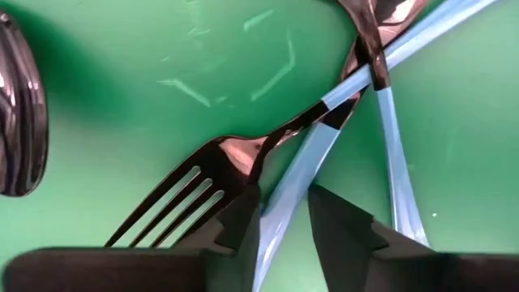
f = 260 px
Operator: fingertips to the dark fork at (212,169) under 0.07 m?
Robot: yes
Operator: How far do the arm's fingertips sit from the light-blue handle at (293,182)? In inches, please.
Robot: 0.6 in
